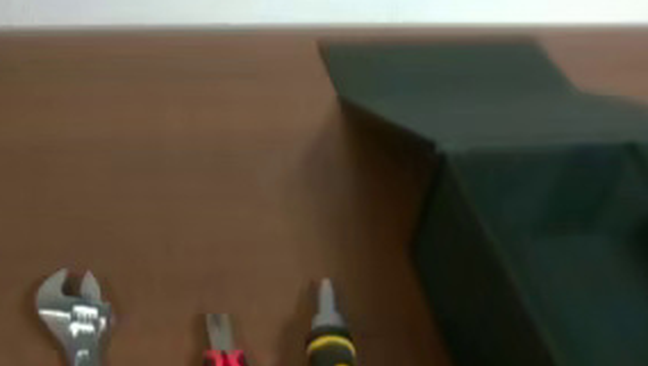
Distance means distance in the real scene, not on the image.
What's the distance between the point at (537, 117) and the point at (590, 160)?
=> 0.065 m
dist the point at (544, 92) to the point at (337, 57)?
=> 0.168 m
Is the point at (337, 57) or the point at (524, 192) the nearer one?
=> The point at (524, 192)
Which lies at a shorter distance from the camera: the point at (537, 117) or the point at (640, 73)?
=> The point at (537, 117)
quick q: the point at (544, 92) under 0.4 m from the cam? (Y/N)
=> N
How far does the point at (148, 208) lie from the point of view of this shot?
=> 0.459 m
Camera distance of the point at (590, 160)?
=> 0.444 m
